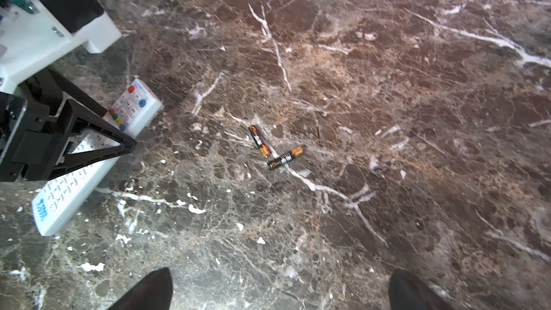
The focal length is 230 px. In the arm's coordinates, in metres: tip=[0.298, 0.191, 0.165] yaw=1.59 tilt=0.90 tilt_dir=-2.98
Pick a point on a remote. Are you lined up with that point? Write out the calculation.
Remote: pixel (58, 200)
Where the gripper would land if it went straight down: (304, 270)
Gap right in the image ≈ -0.265 m
Gap up in the image ≈ 0.068 m
Image right, in the arm's axes = (cos(yaw), sin(yaw)) = (cos(1.59), sin(1.59)) = (-0.019, 1.000)
Image up, in the arm's axes = (-sin(yaw), cos(yaw)) = (-1.000, -0.019)
Move = gap right * image right + gap up * image up = -0.265 * (-0.019, 1.000) + 0.068 * (-1.000, -0.019) = (-0.063, -0.266) m
Target = tip + move = (0.298, 0.191) + (-0.063, -0.266) = (0.235, -0.075) m
Distance to move = sqrt((-0.063)^2 + (-0.266)^2) = 0.273 m
Lined up (within 0.02 m)? 0.273 >= 0.02, so no
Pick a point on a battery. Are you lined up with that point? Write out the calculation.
Battery: pixel (296, 153)
Where the gripper would land if it went straight down: (304, 270)
Gap right in the image ≈ -0.002 m
Gap up in the image ≈ 0.113 m
Image right, in the arm's axes = (cos(yaw), sin(yaw)) = (cos(1.59), sin(1.59)) = (-0.019, 1.000)
Image up, in the arm's axes = (-sin(yaw), cos(yaw)) = (-1.000, -0.019)
Move = gap right * image right + gap up * image up = -0.002 * (-0.019, 1.000) + 0.113 * (-1.000, -0.019) = (-0.113, -0.004) m
Target = tip + move = (0.298, 0.191) + (-0.113, -0.004) = (0.185, 0.187) m
Distance to move = sqrt((-0.113)^2 + (-0.004)^2) = 0.113 m
Lined up (within 0.02 m)? 0.113 >= 0.02, so no
